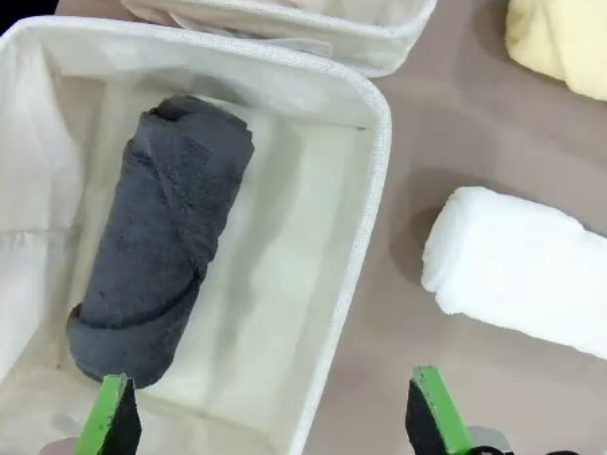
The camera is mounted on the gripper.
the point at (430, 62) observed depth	31 centimeters
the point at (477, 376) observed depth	35 centimeters
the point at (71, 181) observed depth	30 centimeters
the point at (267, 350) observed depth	37 centimeters
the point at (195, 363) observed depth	38 centimeters
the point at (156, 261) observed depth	29 centimeters
